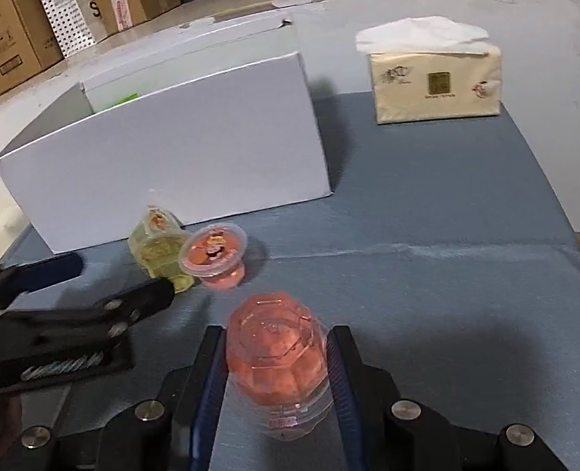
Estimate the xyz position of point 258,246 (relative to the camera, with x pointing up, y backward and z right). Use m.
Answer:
(-0.008, -0.276, -0.023)

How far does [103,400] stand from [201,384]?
0.163 m

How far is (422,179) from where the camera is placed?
29.2 centimetres

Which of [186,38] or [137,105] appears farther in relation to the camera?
[186,38]

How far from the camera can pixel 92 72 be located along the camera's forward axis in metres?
0.526

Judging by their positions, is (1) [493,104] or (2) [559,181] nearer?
(1) [493,104]

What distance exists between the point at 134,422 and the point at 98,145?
24.3cm

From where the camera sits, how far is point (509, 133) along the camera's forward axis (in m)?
0.317

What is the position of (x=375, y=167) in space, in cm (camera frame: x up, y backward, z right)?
(5.7, -31.7, 7.2)

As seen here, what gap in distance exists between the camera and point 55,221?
12.01 inches

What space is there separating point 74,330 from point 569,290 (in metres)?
0.263

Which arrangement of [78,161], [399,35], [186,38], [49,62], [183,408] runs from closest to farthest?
[183,408] < [78,161] < [399,35] < [186,38] < [49,62]

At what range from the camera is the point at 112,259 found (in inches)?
11.94

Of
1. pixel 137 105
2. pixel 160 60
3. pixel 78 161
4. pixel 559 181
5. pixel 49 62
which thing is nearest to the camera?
pixel 137 105

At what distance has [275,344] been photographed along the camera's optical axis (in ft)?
0.356

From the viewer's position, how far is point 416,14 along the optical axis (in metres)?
0.411

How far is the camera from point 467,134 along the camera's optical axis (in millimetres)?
326

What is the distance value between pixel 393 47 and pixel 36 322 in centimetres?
34.3

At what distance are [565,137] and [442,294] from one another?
470mm

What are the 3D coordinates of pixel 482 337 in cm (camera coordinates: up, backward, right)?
(-5.4, -18.2, 10.3)

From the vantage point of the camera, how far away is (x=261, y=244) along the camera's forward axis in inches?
10.92

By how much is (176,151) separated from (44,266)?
0.410ft

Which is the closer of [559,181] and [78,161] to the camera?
[78,161]
